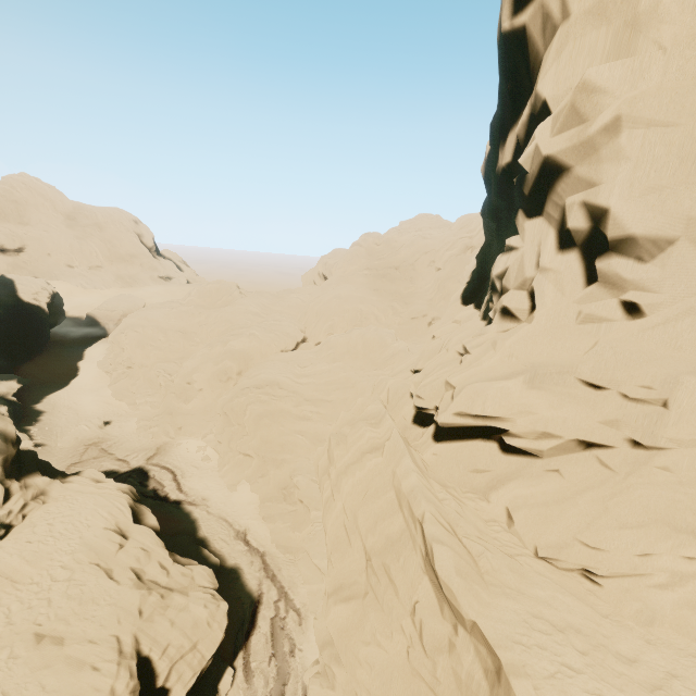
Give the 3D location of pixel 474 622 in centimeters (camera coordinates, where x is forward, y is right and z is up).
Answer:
(701, 255, -553)

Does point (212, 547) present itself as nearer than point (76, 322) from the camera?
Yes

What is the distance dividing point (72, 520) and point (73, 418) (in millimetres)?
29462

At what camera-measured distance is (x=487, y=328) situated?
1167cm

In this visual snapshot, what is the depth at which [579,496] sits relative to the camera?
9.06 m

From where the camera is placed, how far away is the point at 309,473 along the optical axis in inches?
1107

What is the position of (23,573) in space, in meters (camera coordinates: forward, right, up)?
(16.86, -15.73, -10.93)

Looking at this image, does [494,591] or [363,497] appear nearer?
[494,591]

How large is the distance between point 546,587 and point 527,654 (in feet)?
6.95

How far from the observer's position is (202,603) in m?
18.6

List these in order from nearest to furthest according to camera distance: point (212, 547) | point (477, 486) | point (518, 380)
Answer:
point (518, 380) → point (477, 486) → point (212, 547)

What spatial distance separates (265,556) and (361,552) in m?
18.4

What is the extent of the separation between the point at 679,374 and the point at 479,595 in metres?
6.68

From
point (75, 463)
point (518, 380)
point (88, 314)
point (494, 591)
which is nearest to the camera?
point (494, 591)

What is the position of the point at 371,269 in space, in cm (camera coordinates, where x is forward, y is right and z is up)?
(4666, 313, 1057)

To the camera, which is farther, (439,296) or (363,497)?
(439,296)

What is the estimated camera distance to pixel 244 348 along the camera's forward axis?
39.2 meters

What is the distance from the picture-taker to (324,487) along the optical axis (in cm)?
1389

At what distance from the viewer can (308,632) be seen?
21.5 m

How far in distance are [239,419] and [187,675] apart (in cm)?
1920

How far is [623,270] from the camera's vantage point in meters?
8.35

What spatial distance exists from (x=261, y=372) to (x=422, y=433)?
79.8 feet

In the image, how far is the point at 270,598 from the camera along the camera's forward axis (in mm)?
23219
